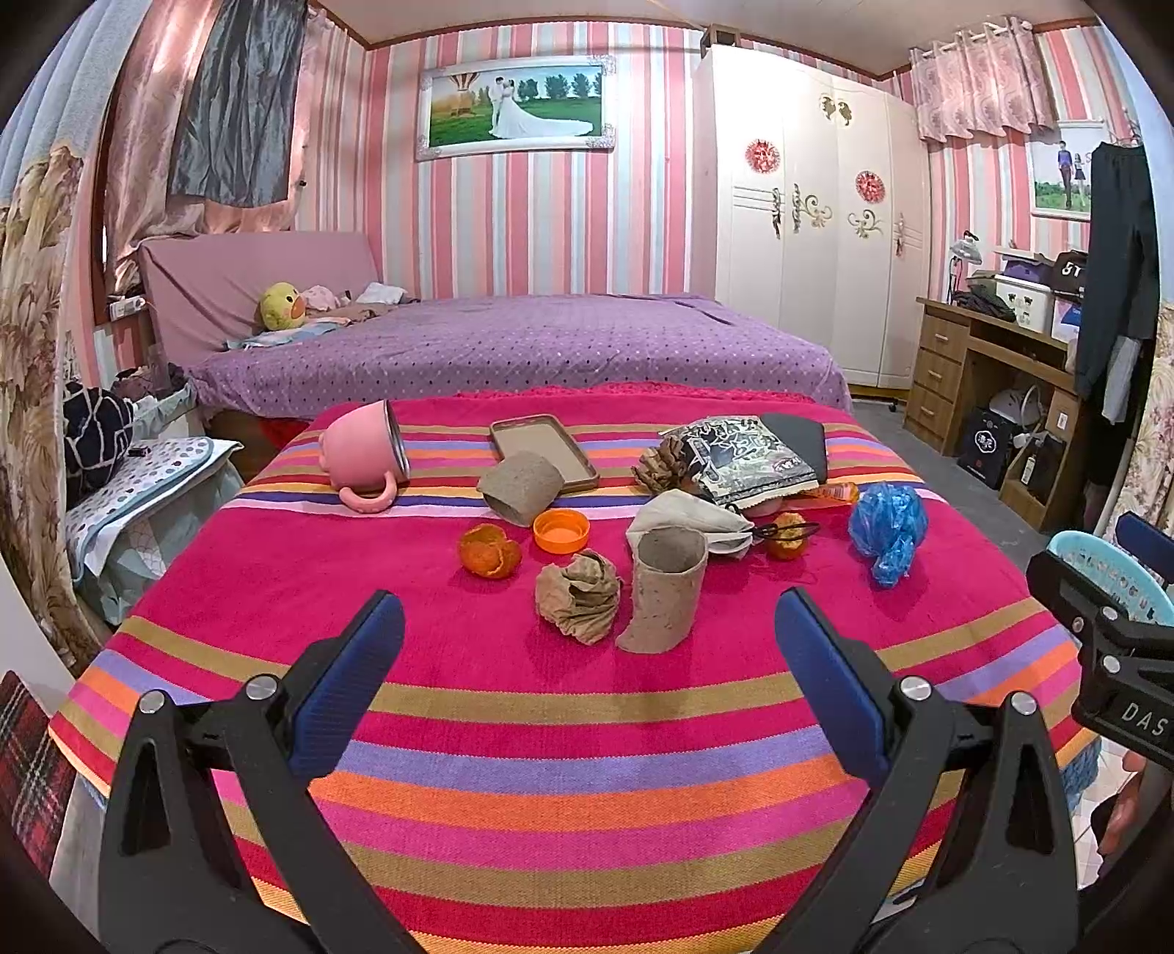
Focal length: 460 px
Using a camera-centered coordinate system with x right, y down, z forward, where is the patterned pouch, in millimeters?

[125, -7, 351]

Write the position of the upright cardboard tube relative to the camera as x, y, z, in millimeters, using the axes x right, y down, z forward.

[37, 59, 208]

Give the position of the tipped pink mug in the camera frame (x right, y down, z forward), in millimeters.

[-189, -10, 354]

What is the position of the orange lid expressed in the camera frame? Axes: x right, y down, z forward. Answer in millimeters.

[-19, 46, 335]

